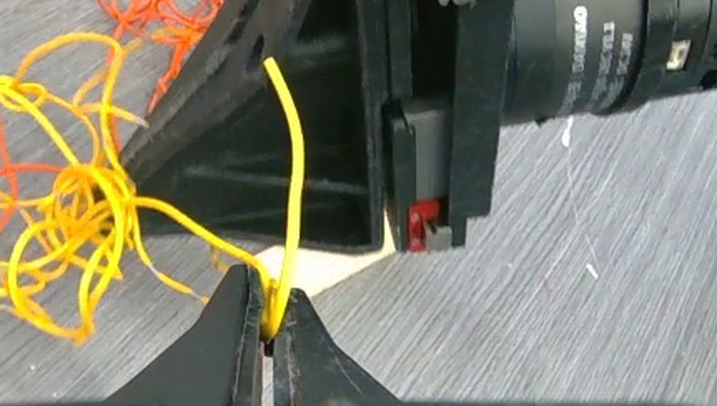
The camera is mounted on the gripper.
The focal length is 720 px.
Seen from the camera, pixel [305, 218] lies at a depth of 19.4 cm.
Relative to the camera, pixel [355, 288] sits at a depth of 32.2 cm.
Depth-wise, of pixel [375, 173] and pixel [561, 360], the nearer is pixel [375, 173].
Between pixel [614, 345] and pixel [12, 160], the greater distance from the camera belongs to pixel [614, 345].
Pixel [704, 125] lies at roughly 50.5 cm from the camera.
